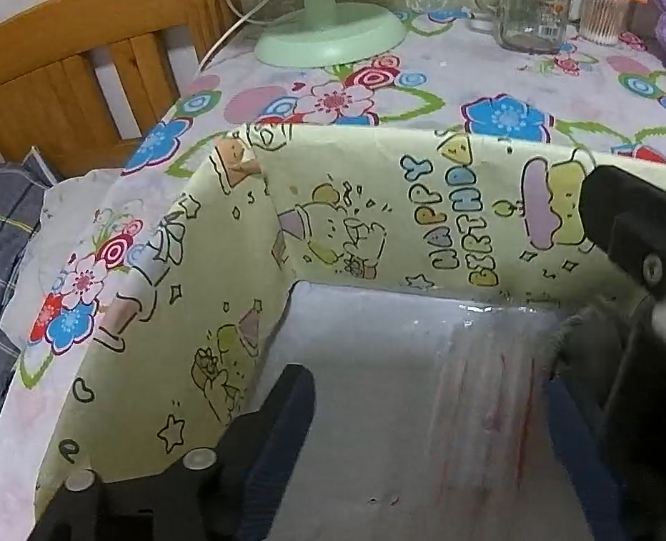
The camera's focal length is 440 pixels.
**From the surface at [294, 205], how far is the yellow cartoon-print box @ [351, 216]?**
2.5cm

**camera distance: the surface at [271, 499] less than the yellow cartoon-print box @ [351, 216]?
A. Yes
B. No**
A.

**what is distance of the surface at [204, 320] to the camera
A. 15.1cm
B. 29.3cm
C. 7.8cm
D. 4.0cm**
A.

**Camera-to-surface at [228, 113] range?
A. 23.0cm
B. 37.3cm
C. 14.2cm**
B.

